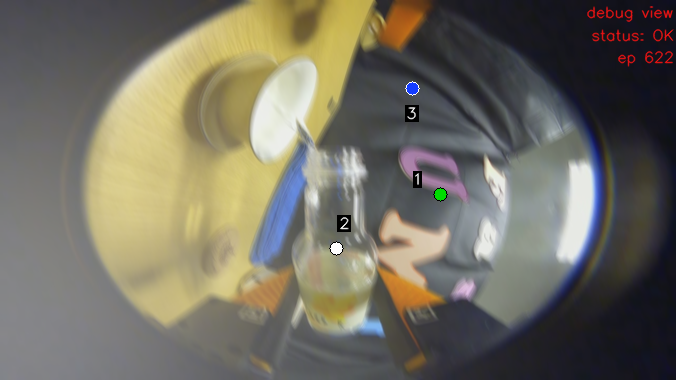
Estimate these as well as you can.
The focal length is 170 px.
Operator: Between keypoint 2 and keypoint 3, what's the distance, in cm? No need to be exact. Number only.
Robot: 95
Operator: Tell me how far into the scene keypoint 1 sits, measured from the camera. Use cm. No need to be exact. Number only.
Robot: 61
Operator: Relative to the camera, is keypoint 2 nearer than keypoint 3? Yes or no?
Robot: Yes.
